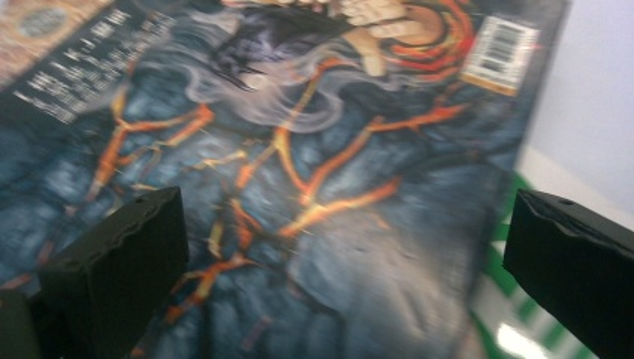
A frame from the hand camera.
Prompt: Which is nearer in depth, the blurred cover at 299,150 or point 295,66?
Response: The blurred cover at 299,150 is in front.

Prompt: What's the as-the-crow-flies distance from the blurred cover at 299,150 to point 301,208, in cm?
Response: I'd say 1.9 cm.

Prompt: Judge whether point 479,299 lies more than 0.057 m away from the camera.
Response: yes

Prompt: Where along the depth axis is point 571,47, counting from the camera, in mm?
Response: Looks like 174 mm.

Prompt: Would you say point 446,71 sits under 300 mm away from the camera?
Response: yes

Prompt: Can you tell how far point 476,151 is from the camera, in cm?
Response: Depth: 11.2 cm.

